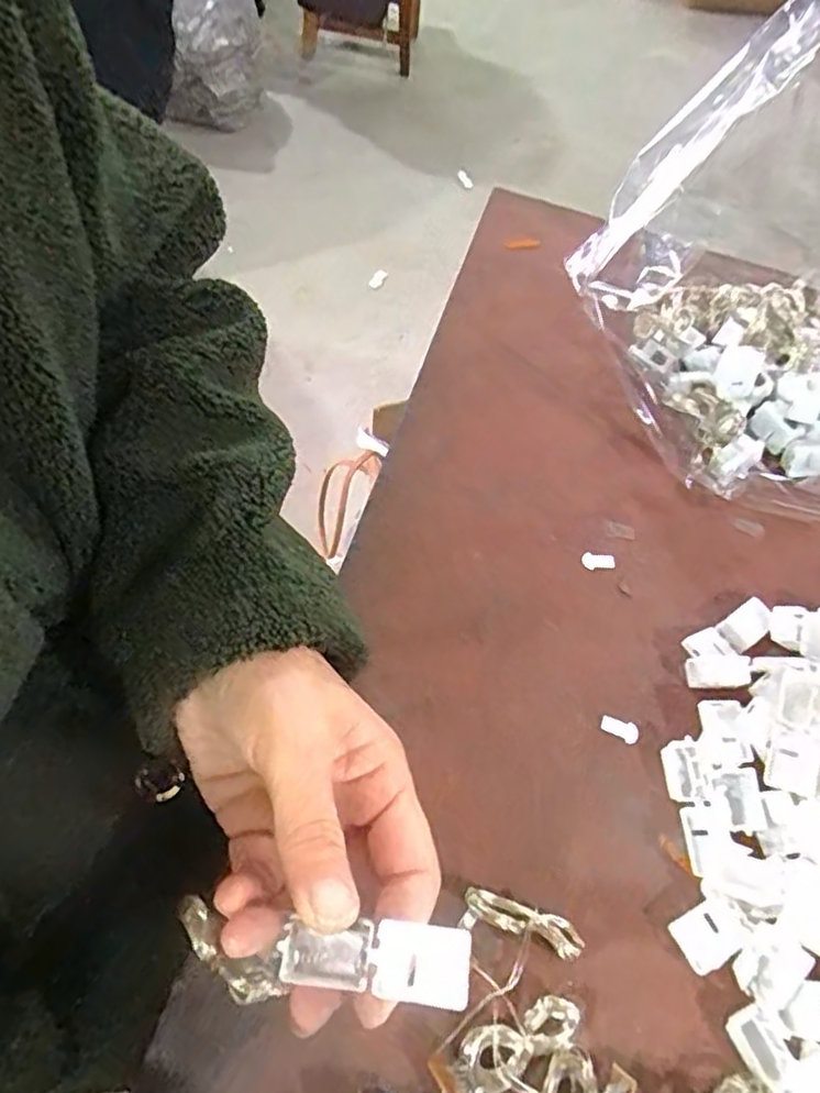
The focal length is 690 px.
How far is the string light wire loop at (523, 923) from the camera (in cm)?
27.1
